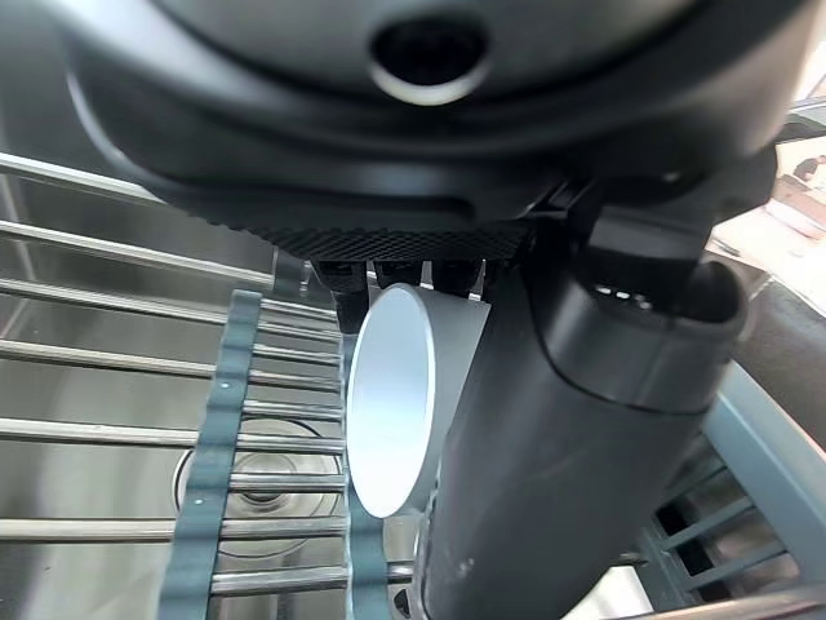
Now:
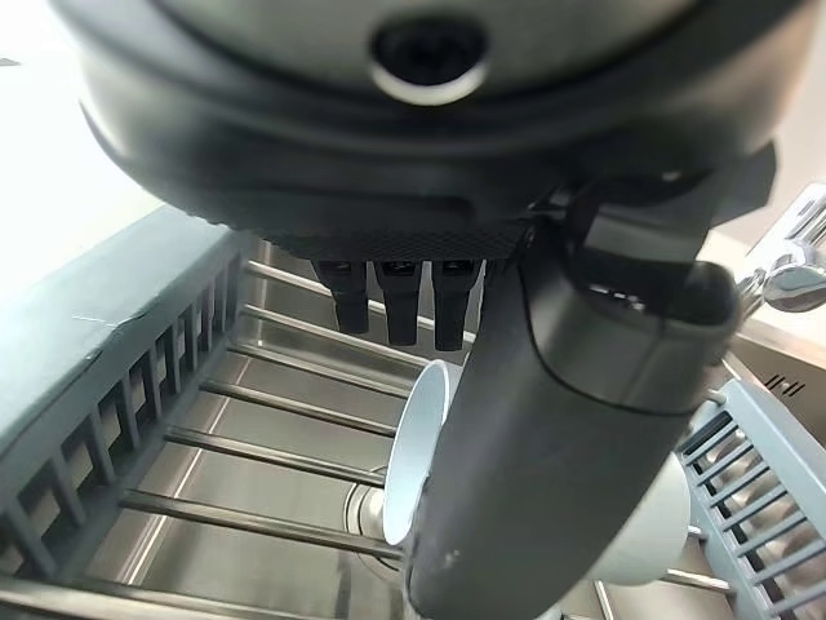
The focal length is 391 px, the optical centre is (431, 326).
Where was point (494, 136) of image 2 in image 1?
on the gripper
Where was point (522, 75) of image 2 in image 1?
on the gripper
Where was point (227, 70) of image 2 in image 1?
on the gripper
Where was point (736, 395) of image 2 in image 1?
hidden
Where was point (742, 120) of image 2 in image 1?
on the gripper
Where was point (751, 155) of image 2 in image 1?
on the gripper
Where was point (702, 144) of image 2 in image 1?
on the gripper
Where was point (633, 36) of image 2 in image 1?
on the gripper
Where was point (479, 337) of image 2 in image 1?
on the gripper
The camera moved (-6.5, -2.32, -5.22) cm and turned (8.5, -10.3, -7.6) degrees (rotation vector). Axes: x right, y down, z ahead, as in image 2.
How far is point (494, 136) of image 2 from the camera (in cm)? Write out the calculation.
In image 1: it moves with the camera, so can't triangulate
Depth ~ 4.8 cm
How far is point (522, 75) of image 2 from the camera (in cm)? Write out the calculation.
In image 1: it moves with the camera, so can't triangulate
Depth ~ 4.4 cm
